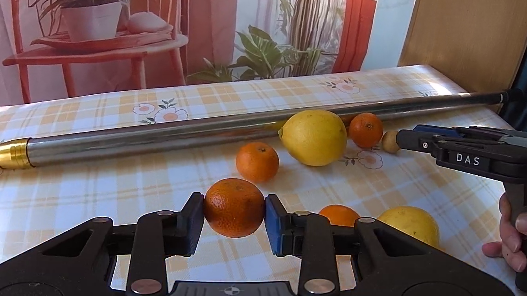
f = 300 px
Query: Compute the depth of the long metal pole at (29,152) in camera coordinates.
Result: 238 millimeters
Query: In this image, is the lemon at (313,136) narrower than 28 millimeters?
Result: No
